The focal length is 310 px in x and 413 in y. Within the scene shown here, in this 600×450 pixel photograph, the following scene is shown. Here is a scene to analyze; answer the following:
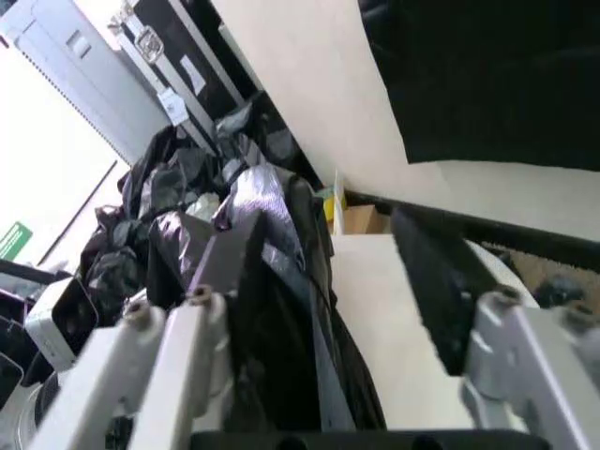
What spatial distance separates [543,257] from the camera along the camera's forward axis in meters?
0.533

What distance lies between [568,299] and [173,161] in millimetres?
1165

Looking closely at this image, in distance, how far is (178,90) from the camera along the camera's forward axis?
1164 millimetres

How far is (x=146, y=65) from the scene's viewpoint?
1108 millimetres

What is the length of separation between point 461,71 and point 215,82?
103.0 cm

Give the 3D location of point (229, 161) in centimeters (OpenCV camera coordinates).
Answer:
(-22.4, -16.2, 103.8)

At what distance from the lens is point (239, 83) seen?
1269 mm

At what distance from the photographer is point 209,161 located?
1.118m

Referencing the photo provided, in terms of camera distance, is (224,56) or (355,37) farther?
(224,56)

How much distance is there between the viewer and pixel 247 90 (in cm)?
128.6

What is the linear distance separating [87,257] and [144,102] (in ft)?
2.678

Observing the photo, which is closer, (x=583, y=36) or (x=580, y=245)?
(x=583, y=36)

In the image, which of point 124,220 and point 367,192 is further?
point 124,220

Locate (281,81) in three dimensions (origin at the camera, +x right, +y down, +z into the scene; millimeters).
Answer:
(-34, -271, 764)

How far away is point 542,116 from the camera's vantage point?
34.9cm

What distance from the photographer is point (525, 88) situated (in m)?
0.345

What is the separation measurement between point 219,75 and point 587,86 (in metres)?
1.156

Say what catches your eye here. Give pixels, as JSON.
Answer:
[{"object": "bag", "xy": [272, 282]}]
